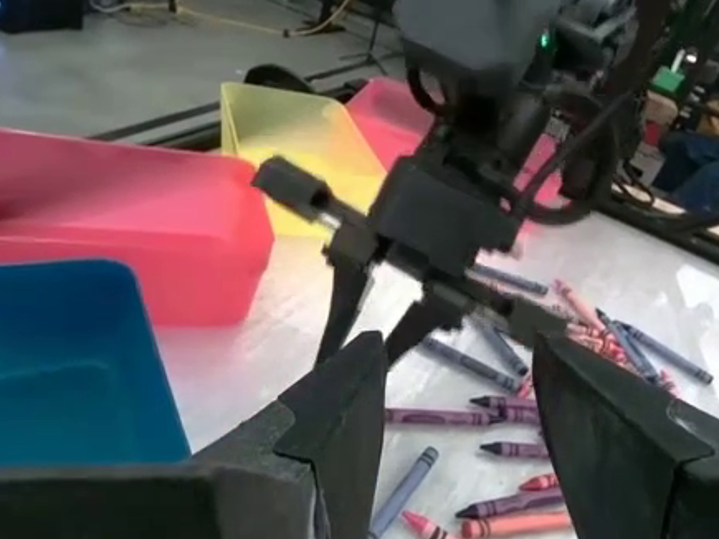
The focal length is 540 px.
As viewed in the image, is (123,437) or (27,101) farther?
(27,101)

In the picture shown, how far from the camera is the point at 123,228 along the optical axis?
414 mm

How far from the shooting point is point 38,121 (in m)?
2.112

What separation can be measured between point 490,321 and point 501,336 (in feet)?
0.491

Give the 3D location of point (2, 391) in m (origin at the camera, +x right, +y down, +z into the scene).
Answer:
(-0.184, 0.063, 0.294)

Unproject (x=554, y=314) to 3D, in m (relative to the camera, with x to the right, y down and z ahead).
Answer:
(0.109, 0.025, 0.289)

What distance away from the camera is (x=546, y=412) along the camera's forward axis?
0.308ft

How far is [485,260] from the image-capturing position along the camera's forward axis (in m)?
0.539

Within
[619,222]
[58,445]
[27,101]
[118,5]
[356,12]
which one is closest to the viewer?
[58,445]

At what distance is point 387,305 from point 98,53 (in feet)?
9.607

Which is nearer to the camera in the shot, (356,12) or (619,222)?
(619,222)

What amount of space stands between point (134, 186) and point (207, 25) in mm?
3780

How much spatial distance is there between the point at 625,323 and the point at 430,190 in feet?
1.156

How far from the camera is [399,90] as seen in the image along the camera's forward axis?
727mm

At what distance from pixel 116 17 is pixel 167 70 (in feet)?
2.756

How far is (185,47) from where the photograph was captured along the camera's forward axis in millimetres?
3226

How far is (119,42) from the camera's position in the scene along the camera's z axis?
9.905ft

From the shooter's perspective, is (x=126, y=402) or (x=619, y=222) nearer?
(x=126, y=402)

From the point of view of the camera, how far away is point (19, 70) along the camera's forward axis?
2423mm

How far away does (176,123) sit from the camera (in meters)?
2.374

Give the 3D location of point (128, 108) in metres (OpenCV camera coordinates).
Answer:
(-0.982, -0.691, 2.377)

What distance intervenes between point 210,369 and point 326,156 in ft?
1.040

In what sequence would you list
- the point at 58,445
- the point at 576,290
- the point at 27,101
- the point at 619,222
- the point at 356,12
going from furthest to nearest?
the point at 356,12, the point at 27,101, the point at 619,222, the point at 576,290, the point at 58,445
